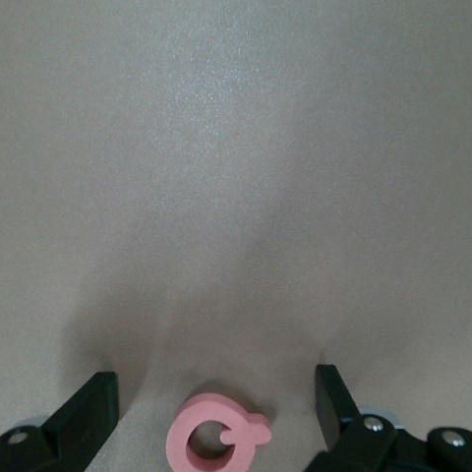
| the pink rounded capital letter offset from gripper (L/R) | right: 0.5 inches |
